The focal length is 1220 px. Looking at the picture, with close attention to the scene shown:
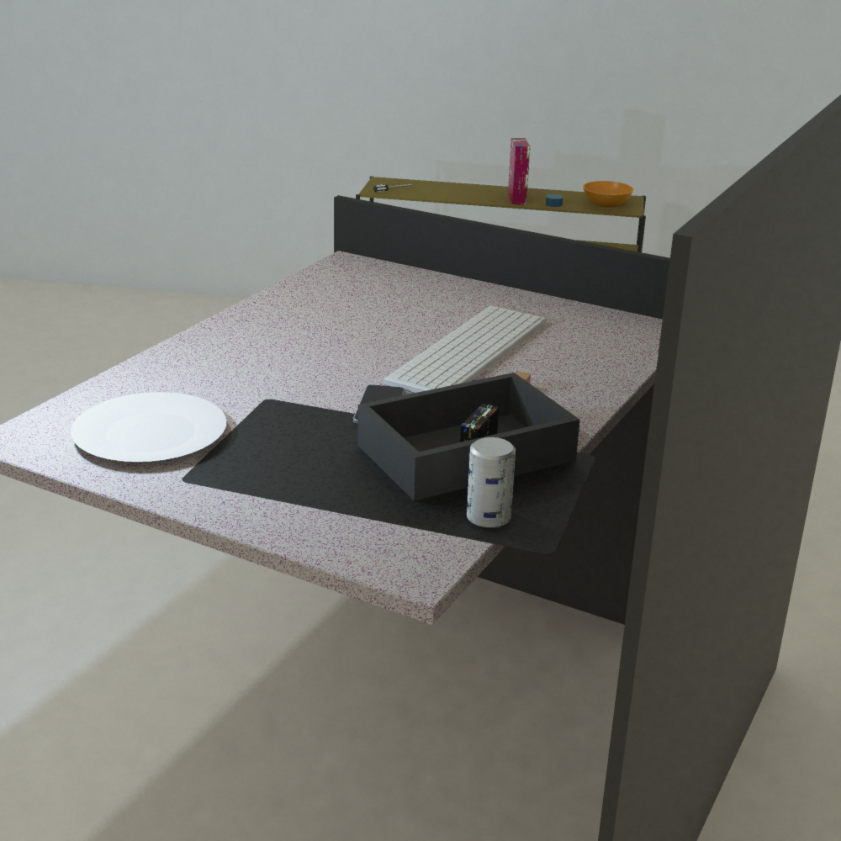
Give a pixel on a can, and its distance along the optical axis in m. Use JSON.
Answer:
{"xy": [490, 483], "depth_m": 1.764}

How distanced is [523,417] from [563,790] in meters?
0.814

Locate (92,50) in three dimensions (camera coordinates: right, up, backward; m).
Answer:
(-1.184, 1.336, -4.420)

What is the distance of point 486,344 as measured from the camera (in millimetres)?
2379

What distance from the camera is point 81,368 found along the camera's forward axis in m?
4.134

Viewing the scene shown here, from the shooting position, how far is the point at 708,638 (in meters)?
1.894

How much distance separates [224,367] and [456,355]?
0.437 metres

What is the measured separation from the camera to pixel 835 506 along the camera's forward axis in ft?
11.289

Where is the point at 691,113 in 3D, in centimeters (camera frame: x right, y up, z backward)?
(92.5, 104.5, -416.9)

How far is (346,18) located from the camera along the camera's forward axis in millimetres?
4219

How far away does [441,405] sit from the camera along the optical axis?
6.753ft

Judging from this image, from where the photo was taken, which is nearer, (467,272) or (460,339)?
(460,339)

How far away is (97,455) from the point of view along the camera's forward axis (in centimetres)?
193.9

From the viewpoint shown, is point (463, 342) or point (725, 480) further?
point (463, 342)

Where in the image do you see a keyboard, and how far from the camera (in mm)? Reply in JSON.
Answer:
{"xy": [466, 350], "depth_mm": 2349}

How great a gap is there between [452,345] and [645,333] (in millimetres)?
417

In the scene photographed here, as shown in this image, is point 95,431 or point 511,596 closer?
point 95,431

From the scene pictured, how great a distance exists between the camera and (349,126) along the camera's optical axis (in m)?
4.386

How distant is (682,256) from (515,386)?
0.861 metres
